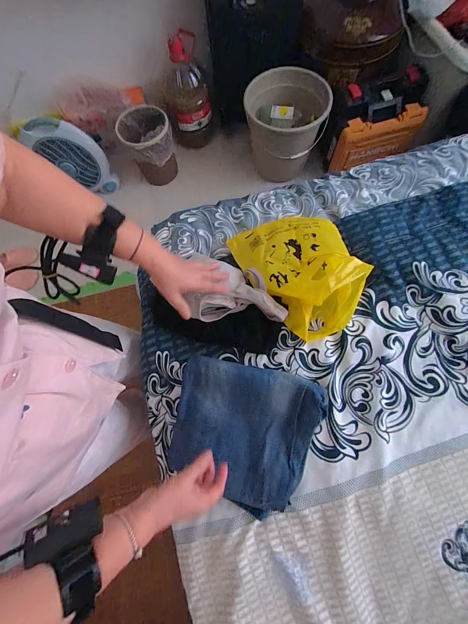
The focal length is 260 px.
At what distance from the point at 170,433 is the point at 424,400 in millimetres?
507

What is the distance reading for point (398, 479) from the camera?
46.8 cm

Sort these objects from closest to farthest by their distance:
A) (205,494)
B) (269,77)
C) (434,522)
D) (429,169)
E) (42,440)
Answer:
(42,440) → (205,494) → (434,522) → (429,169) → (269,77)

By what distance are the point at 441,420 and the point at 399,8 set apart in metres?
1.43

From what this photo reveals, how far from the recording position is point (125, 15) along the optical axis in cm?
103.3

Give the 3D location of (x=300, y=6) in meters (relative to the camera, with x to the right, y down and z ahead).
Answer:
(0.261, -1.200, 1.024)

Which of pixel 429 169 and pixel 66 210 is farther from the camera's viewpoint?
pixel 429 169

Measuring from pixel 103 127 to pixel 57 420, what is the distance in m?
1.58

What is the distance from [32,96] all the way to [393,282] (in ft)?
5.80

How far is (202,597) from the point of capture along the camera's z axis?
18.48 inches

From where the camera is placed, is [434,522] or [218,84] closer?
[434,522]

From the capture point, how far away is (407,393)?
0.50 metres

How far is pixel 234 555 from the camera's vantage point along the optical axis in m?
0.46

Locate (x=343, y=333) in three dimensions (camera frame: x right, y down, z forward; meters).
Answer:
(0.224, 0.045, 0.535)

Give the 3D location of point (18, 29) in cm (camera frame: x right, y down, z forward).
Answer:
(-88.2, -115.4, 106.7)

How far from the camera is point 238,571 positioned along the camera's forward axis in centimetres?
44.7

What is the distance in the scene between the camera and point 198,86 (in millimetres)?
1256

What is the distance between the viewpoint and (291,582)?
44.5cm

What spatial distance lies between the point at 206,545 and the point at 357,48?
5.620 ft

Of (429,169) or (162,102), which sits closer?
(429,169)

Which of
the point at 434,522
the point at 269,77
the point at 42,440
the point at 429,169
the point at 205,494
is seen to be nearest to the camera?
the point at 42,440

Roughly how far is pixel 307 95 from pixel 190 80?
21.87 inches

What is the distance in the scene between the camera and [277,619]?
440mm
